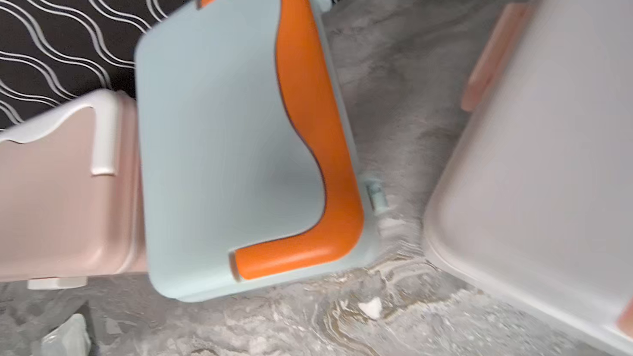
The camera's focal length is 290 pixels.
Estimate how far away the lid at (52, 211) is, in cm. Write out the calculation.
Real span: about 14.7 cm
Edges: (49, 111), (55, 276)
Span in pixels = sqrt((55 - 49)^2 + (276 - 111)^2) = 165 px
Depth = focal length * real span / span in pixels = 290 * 14.7 / 165 = 25.8 cm
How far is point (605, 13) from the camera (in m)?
0.121
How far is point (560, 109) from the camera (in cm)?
12.2
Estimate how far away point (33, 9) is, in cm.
29.7
